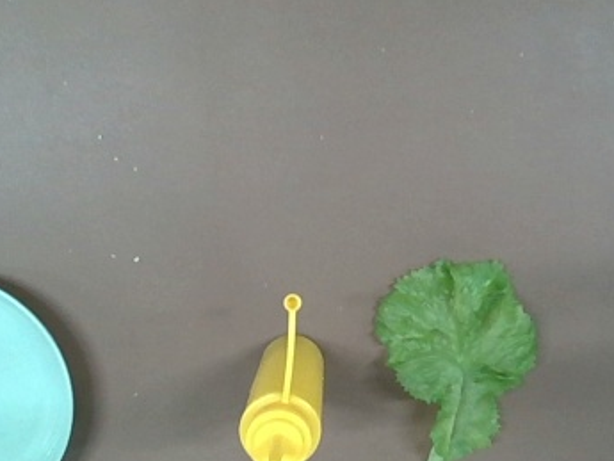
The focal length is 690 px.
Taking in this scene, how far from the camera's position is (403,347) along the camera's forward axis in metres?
0.52

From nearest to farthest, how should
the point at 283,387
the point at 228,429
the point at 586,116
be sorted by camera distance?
1. the point at 283,387
2. the point at 586,116
3. the point at 228,429

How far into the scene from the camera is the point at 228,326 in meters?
0.54

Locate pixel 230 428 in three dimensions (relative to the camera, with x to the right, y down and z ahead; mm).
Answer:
(-60, 157, 544)

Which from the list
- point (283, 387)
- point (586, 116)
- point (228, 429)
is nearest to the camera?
point (283, 387)

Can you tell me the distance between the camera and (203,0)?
51.1 cm

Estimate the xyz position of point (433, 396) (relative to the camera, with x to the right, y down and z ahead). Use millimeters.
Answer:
(96, 125, 513)

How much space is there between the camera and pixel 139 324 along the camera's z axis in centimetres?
53.7

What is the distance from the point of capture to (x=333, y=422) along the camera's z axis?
1.777 feet

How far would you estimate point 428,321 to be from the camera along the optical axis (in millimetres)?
522

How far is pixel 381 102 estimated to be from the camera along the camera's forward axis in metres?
0.51

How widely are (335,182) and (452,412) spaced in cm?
19.7

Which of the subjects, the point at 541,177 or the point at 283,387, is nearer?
the point at 283,387

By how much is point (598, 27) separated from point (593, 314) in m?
0.22

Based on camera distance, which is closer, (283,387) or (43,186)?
(283,387)

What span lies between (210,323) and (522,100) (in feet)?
0.95

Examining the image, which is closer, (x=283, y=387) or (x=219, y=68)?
(x=283, y=387)

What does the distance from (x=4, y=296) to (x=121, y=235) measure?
95 mm

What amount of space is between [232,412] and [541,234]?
0.913ft

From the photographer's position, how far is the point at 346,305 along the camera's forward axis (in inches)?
20.92

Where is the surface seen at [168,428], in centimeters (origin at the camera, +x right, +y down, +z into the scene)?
(-11.0, 15.7, 54.5)

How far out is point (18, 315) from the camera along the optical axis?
1.728ft

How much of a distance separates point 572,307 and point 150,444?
1.146 feet
